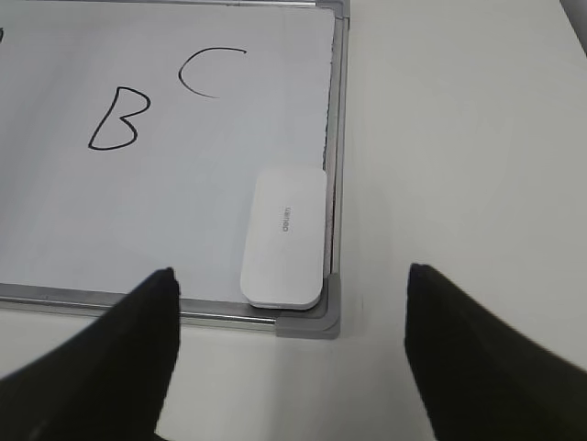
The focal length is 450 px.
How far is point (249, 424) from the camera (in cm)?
29.3
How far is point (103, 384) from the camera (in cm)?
7.3
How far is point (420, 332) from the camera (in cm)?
11.0
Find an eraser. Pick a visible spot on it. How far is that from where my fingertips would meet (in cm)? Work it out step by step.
Where the fingertips would meet: at (291, 298), depth ≈ 12.1 cm
Eraser: at (285, 235), depth ≈ 36.0 cm
Ahead = object depth - fingertip depth = 36.0 - 12.1 = 23.9 cm
Right of the fingertips ≈ -0.7 cm
Down from the fingertips ≈ 0.0 cm
Straight-line distance = √(ahead² + right² + down²) = √(23.9² + (-0.7)² + 0.0²) = 23.9 cm
